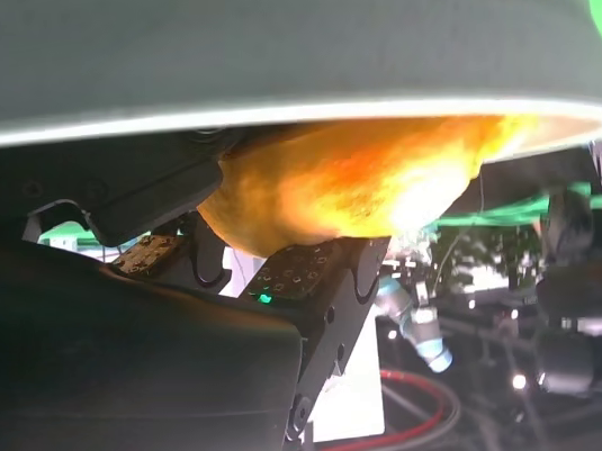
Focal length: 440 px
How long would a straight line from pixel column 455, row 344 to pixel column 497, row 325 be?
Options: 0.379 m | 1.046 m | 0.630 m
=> 0.630 m
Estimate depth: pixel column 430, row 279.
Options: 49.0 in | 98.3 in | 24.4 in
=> 49.0 in
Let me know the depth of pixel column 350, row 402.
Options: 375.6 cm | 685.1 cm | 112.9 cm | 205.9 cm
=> 205.9 cm
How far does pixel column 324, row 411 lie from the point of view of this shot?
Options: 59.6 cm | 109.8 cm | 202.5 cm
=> 202.5 cm
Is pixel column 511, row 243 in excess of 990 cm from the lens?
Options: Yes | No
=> No
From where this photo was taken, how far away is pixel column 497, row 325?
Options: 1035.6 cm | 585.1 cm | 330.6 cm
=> 585.1 cm
